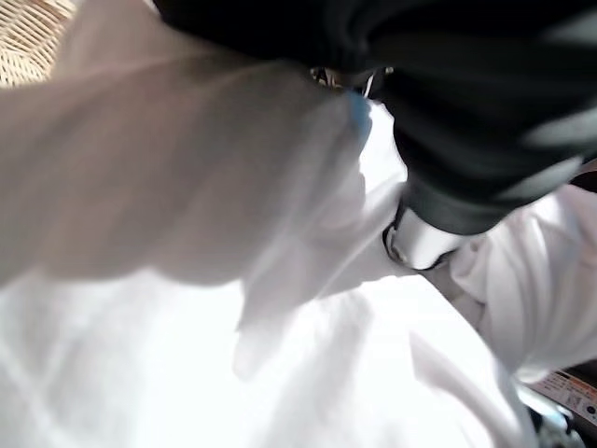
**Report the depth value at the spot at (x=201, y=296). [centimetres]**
roughly 8.7 centimetres

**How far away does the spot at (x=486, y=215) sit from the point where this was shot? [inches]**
roughly 2.7 inches

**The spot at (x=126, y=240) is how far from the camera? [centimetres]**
roughly 8.6 centimetres

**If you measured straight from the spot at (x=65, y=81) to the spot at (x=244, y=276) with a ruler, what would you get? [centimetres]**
roughly 8.7 centimetres

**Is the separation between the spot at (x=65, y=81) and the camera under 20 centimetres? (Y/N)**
Y

